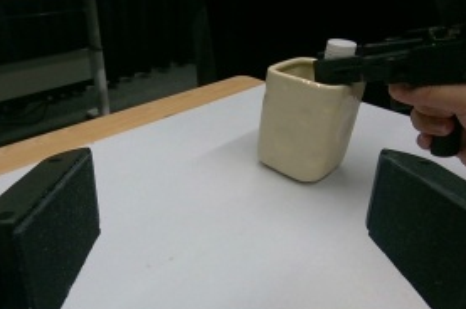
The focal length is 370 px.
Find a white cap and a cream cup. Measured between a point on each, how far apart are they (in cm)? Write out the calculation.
White cap: pixel (338, 46), depth ≈ 33.8 cm
Cream cup: pixel (307, 118), depth ≈ 34.4 cm
Difference in the image plane ≈ 7.2 cm
Depth difference = 34.4 − 33.8 = 0.6 cm
Distance = √(difference in the image plane² + depth difference²) = √(7.2² + 0.6²) = 7.2 cm
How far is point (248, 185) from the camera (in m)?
0.382
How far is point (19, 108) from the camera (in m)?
2.056
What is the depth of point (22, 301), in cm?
7.3
